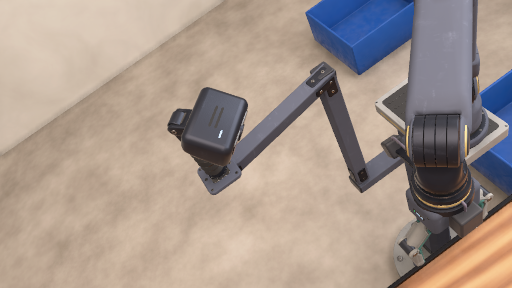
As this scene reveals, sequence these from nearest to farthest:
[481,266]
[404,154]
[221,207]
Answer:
[404,154] → [481,266] → [221,207]

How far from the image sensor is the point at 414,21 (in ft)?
1.758

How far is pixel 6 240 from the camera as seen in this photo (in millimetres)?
2785

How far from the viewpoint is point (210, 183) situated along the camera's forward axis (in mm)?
719

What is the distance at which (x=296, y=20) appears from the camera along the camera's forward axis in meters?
2.978

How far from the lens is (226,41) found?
312.0 centimetres

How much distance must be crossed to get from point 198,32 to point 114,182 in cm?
125.1

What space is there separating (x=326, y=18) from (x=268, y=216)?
1.265 m

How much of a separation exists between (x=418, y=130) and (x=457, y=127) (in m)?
0.035

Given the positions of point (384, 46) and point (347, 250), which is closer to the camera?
point (347, 250)

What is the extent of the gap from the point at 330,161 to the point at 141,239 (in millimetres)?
1065

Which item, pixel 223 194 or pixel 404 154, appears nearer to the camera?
pixel 404 154

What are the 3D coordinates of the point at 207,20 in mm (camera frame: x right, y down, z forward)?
(-353, -899, 3345)

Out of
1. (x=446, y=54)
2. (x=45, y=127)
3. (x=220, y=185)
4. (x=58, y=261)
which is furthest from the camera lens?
(x=45, y=127)

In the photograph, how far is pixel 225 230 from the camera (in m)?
2.256

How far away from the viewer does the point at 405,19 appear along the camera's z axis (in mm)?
2412

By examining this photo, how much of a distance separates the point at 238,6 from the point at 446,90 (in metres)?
3.003

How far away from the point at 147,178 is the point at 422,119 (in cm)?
234.4

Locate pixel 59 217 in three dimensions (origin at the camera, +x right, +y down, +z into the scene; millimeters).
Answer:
(-1169, 437, 2732)

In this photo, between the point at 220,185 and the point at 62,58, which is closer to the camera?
the point at 220,185

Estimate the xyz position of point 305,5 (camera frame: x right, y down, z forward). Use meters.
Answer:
(0.327, -0.914, 3.032)

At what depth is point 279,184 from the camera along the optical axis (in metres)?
2.296

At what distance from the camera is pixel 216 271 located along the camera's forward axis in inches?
84.45
